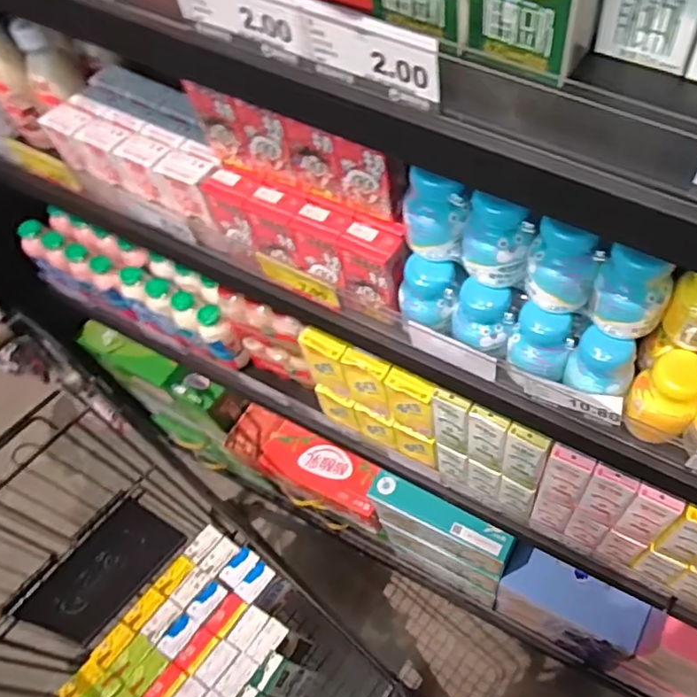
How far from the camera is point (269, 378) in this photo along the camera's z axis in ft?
3.308

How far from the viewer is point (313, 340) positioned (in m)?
0.750

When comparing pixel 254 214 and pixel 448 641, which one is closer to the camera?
pixel 254 214

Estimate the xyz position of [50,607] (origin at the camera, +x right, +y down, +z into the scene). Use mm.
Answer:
(-435, 402, 917)

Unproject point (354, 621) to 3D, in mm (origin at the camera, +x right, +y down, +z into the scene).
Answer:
(24, 714, 1397)

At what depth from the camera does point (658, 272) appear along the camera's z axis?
0.366 m

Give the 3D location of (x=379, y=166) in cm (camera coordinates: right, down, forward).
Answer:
(3.2, -14.2, 47.8)

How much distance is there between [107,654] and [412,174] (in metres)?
0.926

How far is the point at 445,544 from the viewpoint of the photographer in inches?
37.93

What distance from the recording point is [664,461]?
1.427 feet

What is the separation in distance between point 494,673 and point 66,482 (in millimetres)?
1007

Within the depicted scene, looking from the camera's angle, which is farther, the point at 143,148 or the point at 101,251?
the point at 101,251

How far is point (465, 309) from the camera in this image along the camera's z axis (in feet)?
1.611

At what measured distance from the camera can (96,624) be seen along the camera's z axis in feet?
3.173

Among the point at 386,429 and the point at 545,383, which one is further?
the point at 386,429

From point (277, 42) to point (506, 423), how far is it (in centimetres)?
40.4

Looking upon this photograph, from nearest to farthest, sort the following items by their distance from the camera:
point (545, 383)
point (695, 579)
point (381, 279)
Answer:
point (545, 383) < point (381, 279) < point (695, 579)

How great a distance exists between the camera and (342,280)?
1.828 ft

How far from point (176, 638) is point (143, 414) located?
2.086ft

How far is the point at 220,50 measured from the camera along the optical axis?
0.410 metres

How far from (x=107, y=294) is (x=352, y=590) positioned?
35.41 inches

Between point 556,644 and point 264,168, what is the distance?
1.103 m

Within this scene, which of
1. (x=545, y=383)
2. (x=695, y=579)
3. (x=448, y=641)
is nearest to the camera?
(x=545, y=383)
